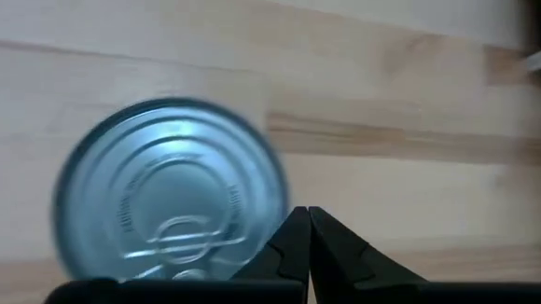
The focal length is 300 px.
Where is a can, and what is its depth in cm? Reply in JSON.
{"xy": [172, 203], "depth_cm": 14.1}
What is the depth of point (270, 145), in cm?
16.1
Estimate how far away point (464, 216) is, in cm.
18.8
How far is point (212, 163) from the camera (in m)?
0.148
